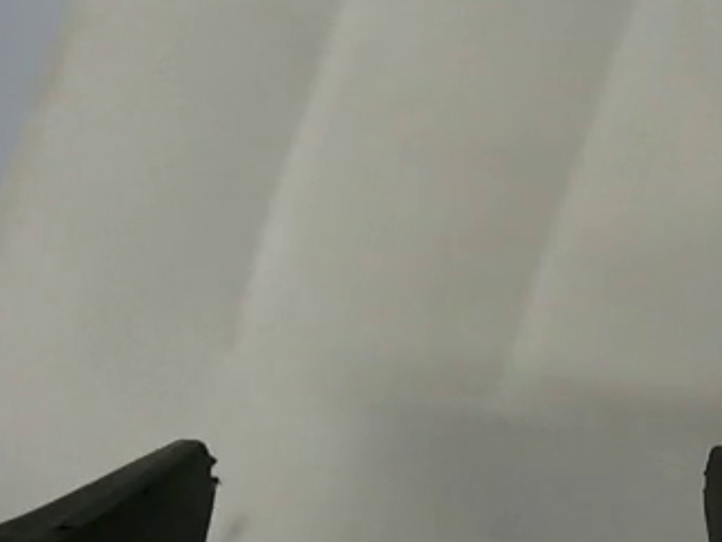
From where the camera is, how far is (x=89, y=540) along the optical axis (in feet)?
0.358

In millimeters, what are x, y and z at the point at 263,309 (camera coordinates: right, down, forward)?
(-25, 11, 233)

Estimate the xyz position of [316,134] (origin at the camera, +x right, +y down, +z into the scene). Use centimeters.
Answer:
(-1.1, -3.5, 23.2)

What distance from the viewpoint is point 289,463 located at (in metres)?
0.230

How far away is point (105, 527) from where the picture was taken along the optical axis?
0.371ft

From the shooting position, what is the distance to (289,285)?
23.2 centimetres

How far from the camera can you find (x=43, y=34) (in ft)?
1.053

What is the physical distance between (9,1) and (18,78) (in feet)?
0.085

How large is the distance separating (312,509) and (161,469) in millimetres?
103

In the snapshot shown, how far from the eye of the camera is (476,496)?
22.7cm

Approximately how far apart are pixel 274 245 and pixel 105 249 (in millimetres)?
44

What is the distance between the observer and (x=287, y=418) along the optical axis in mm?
231

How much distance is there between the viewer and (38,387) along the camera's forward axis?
243mm
